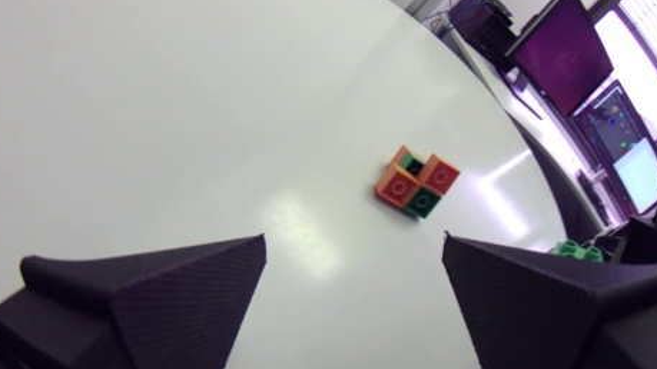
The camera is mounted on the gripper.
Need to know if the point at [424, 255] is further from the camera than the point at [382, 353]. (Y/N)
Y
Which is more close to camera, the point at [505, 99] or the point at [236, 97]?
The point at [236, 97]
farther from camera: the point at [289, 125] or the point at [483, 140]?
The point at [483, 140]
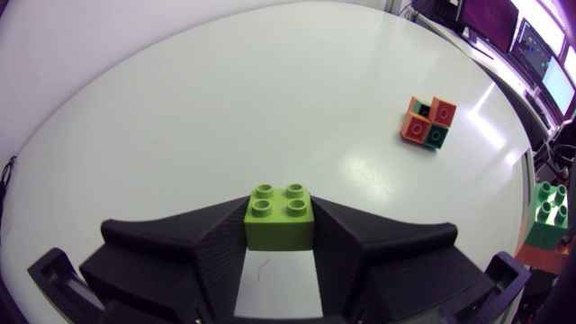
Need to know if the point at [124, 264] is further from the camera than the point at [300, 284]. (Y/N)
N
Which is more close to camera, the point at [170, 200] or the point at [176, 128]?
The point at [170, 200]
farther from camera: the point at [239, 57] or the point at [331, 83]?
The point at [239, 57]
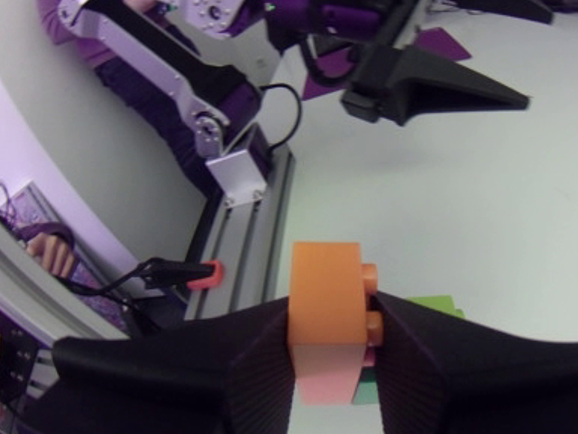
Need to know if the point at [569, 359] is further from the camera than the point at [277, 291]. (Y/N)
N
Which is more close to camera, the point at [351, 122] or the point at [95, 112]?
The point at [351, 122]
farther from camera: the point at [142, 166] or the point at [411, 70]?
The point at [142, 166]
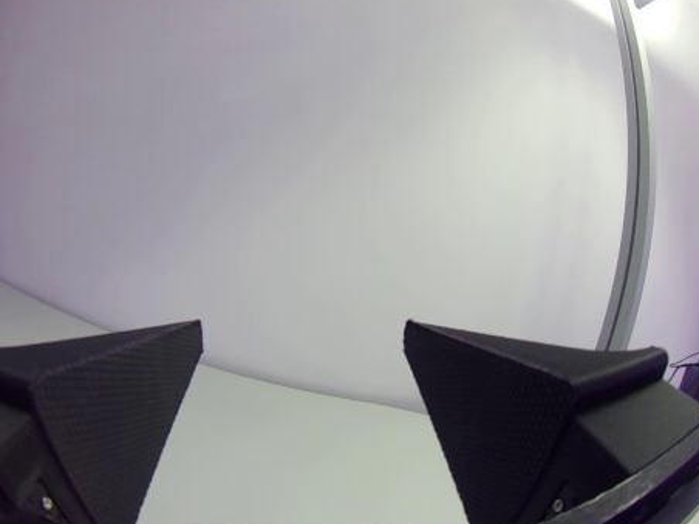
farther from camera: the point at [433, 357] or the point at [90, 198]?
The point at [90, 198]
